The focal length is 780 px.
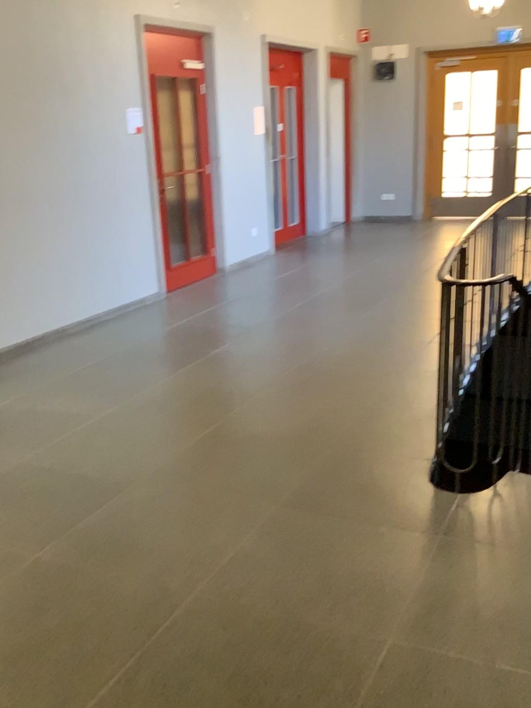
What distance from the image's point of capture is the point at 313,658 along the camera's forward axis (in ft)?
7.62

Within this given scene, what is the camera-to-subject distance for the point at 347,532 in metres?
3.02

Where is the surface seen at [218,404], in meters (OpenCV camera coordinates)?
(-0.27, 0.29, 4.51)

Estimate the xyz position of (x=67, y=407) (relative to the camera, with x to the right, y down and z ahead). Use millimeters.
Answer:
(-1151, 313, 4532)

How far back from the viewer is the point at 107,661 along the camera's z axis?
2.34 meters

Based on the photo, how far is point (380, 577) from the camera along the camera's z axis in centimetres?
272

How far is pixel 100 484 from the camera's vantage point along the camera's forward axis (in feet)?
11.6

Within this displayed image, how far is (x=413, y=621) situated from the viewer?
247 cm

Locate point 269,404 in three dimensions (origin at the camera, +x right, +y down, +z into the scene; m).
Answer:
(0.02, 0.29, 4.48)

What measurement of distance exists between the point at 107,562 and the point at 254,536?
0.56 m

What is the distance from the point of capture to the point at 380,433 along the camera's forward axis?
3999mm

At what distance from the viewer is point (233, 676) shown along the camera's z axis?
7.41ft

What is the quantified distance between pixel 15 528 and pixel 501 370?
2.14 m

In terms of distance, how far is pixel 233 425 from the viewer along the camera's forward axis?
4.16 m

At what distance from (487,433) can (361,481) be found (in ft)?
1.89
